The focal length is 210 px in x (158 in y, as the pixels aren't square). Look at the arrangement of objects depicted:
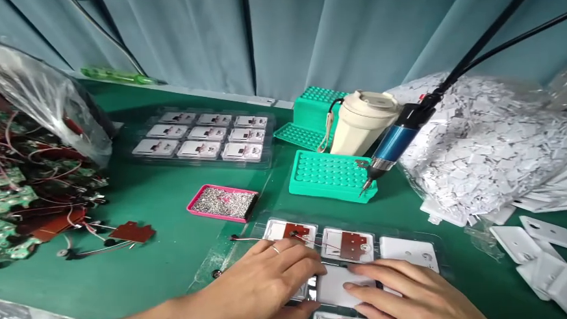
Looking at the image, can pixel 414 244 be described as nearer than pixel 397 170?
Yes

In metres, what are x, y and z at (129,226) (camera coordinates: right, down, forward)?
(-0.215, 0.125, 0.274)

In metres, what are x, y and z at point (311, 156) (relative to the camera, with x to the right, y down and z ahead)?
(0.049, -0.004, 0.360)

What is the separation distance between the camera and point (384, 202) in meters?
0.336

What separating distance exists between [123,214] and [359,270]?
0.343 meters

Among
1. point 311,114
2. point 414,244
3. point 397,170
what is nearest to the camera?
point 414,244

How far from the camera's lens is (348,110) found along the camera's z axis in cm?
33.4

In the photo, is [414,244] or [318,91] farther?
[318,91]

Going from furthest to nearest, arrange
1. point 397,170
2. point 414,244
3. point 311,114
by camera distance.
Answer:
point 311,114 > point 397,170 > point 414,244

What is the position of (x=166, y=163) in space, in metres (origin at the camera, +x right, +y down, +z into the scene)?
(-0.206, 0.013, 0.372)

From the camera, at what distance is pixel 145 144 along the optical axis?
408 mm

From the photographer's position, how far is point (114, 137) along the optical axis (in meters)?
0.424

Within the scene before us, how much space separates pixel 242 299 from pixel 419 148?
375 millimetres

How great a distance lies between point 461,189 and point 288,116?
16.34 inches

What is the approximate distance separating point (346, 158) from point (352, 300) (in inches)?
10.67

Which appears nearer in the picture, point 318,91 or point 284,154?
point 284,154

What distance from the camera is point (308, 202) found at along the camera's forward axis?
32.7 centimetres

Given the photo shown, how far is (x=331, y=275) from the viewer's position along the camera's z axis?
0.713 ft

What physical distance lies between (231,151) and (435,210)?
37.9 cm

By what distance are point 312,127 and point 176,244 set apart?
42.1 cm

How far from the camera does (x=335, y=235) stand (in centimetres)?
26.8

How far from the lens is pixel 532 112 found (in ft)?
1.069

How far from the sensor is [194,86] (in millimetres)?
665
